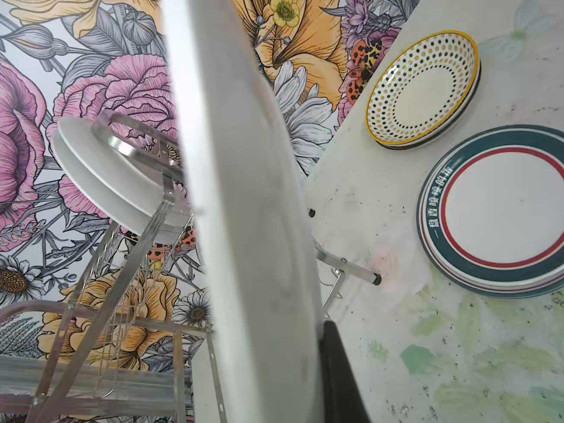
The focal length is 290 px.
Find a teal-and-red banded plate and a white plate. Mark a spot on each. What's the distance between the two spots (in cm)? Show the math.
Teal-and-red banded plate: at (515, 216), depth ≈ 33.8 cm
White plate: at (136, 183), depth ≈ 29.6 cm
Gap across the image ≈ 41.7 cm
Depth gap = 33.8 - 29.6 = 4.2 cm
Total distance = sqrt(gap across the image^2 + depth gap^2) = sqrt(41.7^2 + 4.2^2) = 41.9 cm
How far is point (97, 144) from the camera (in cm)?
30.0
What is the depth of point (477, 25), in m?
0.52
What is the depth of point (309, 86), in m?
0.67
